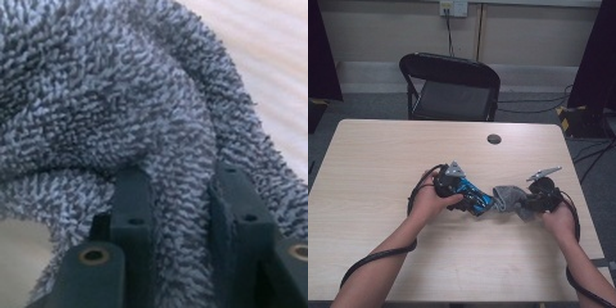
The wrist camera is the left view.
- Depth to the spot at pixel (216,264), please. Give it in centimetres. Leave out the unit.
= 8.0
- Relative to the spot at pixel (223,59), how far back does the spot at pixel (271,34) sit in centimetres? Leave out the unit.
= 4.3
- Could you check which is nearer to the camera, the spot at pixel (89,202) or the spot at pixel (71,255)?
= spot at pixel (71,255)
